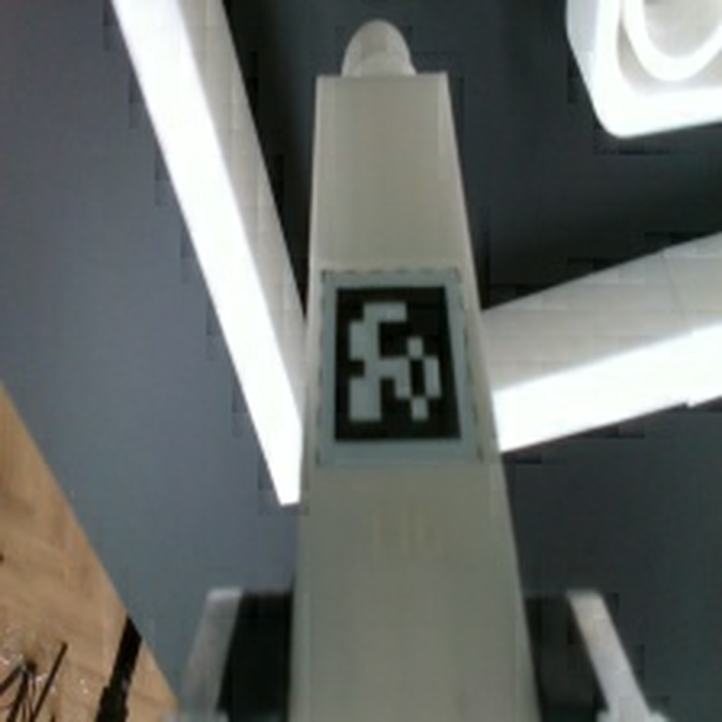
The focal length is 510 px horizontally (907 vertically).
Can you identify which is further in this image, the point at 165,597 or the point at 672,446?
the point at 165,597

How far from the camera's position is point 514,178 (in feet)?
0.67

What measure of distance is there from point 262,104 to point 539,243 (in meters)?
0.12

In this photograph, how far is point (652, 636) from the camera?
308 mm

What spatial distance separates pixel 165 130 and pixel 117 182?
0.198 feet

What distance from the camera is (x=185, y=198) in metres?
0.18

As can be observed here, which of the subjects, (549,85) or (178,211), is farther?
(178,211)

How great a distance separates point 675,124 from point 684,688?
253 millimetres

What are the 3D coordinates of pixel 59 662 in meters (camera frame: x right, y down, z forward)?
(-1.041, 0.587, 1.733)

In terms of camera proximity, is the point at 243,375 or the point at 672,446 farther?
the point at 672,446

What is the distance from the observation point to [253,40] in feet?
0.63

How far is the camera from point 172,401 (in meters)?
0.26

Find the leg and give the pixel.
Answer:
(394, 385)

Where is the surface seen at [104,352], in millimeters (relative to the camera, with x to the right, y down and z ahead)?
(-129, -1, 253)

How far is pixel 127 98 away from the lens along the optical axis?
203mm

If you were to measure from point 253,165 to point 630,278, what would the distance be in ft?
0.51

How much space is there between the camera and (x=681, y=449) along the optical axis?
25.2 cm

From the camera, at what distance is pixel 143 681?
5.212 ft
